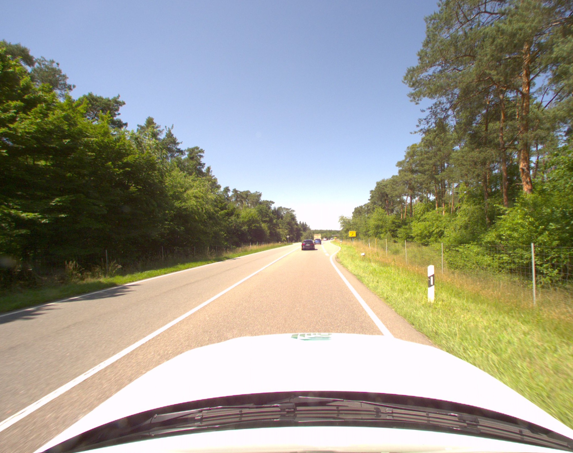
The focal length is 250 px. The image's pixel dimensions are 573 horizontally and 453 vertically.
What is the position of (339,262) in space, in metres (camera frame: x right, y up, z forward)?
(3.58, -2.37, 16.28)

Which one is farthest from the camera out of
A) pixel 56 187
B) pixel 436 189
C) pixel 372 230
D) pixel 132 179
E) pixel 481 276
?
pixel 372 230

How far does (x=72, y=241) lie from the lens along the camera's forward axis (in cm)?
1393

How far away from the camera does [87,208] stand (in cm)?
1331

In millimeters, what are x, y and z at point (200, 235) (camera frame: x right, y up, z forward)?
(-9585, -1017, 29479)

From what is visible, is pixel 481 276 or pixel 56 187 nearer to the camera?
pixel 481 276

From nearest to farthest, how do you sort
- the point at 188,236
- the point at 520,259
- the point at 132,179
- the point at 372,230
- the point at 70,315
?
1. the point at 70,315
2. the point at 520,259
3. the point at 132,179
4. the point at 188,236
5. the point at 372,230

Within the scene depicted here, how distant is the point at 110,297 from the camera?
24.0 feet

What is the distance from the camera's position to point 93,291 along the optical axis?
27.6 ft

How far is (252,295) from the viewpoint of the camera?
697 cm

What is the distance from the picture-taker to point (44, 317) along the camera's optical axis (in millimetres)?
5586

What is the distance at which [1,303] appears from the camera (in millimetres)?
6462

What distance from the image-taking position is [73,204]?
13.3 m

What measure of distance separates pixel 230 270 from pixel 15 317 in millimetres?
7593

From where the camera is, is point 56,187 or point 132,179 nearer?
point 56,187

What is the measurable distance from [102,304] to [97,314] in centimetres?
116

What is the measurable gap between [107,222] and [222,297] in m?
13.2

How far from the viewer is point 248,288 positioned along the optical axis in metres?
7.93

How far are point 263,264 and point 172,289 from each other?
7647mm

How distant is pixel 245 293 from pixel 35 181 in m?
10.7

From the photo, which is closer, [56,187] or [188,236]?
[56,187]

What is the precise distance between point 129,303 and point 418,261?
1796 centimetres

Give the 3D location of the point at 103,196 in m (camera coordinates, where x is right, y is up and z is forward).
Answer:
(-9.74, 1.54, 14.62)
